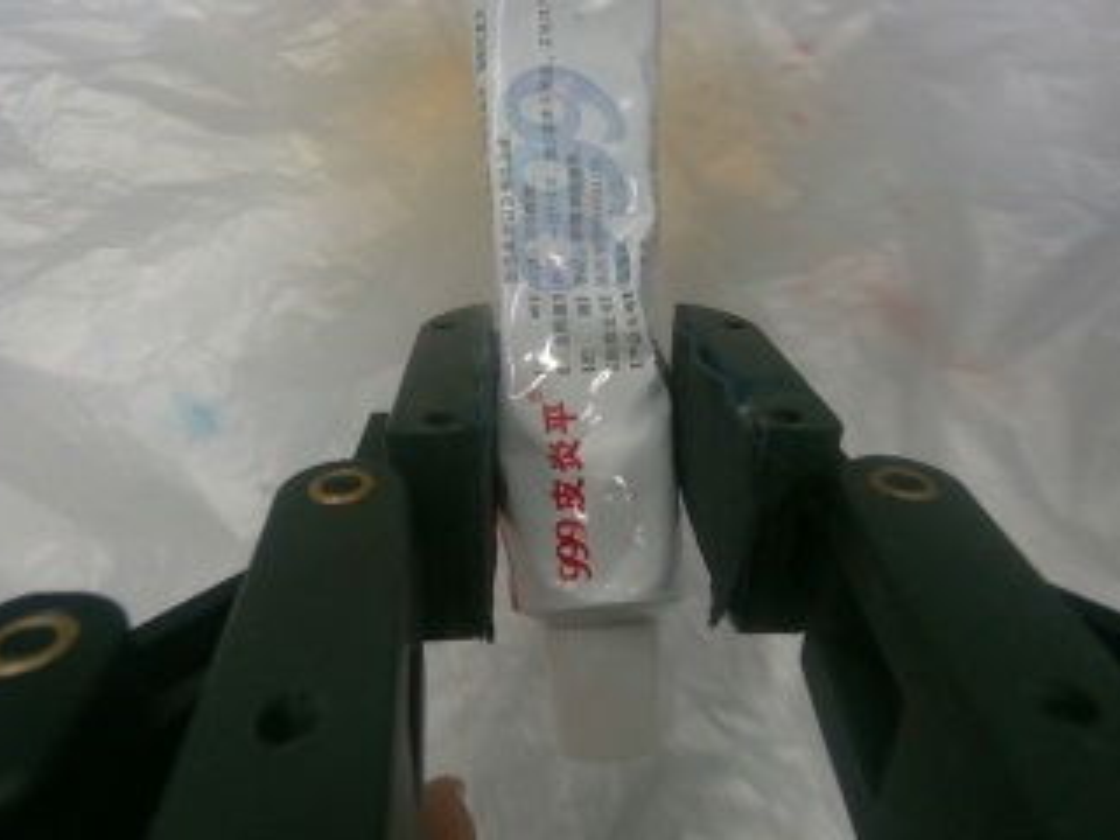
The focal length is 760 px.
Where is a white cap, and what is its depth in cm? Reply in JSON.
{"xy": [600, 656], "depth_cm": 9.2}
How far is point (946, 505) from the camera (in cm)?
7.2
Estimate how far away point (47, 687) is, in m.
0.05
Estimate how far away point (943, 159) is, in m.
0.18
